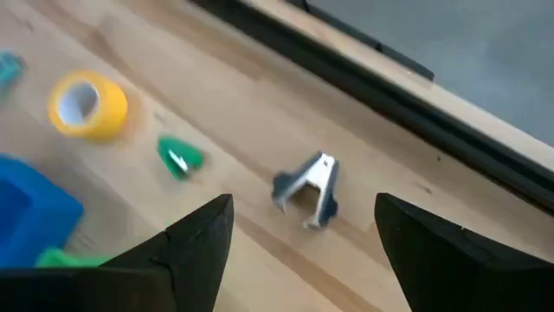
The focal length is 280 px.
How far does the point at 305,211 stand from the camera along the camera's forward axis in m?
0.22

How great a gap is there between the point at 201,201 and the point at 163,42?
6.30 inches

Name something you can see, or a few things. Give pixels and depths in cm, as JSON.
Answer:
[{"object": "yellow tape roll", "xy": [86, 106], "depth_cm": 25.8}, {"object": "small metal staple remover", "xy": [321, 172], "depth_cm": 21.1}]

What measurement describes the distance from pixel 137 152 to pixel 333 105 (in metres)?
0.18

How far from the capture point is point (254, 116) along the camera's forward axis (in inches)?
9.50

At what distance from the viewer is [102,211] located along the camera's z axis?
0.25 meters

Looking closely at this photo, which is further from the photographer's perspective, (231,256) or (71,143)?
(71,143)

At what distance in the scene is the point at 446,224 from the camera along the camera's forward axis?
0.08 metres

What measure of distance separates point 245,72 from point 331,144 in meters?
0.10

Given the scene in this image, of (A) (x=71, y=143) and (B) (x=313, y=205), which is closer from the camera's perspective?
(B) (x=313, y=205)

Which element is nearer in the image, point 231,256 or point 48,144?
point 231,256

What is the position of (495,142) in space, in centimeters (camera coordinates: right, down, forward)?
(14.5, -1.0, 18.8)

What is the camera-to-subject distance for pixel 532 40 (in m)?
0.94

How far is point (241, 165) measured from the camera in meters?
0.24

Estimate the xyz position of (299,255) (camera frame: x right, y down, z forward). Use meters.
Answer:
(0.014, 0.076, 0.217)

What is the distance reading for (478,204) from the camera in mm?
201

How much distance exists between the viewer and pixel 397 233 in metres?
0.09

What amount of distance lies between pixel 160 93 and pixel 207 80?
0.05 metres
